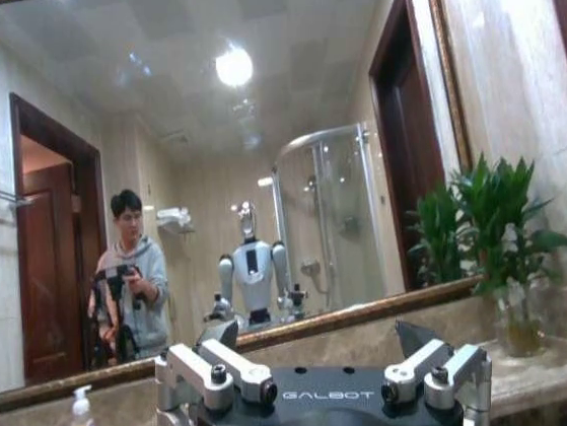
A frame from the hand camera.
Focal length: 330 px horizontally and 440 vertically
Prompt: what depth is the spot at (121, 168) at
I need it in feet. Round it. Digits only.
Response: 8

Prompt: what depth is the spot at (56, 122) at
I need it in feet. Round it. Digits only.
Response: 7

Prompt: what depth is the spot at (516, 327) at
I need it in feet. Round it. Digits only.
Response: 2

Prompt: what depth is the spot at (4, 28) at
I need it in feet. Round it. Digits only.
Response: 6

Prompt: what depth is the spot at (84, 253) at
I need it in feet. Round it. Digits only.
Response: 7

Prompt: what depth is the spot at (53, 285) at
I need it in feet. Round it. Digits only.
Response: 6

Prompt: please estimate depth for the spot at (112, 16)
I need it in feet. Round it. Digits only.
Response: 6

